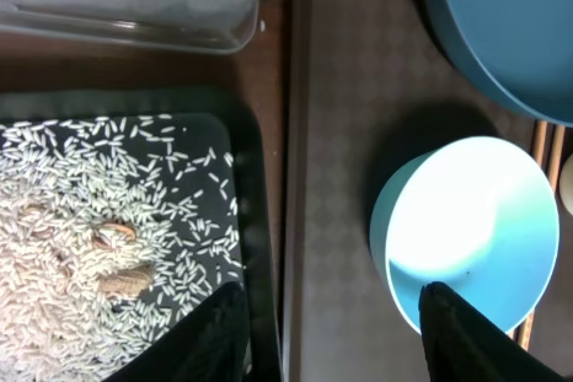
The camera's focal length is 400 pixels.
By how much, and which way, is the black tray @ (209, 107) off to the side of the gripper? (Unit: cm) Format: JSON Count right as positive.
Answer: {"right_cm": -6.5}
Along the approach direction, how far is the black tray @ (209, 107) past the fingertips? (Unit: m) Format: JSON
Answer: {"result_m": 0.132}
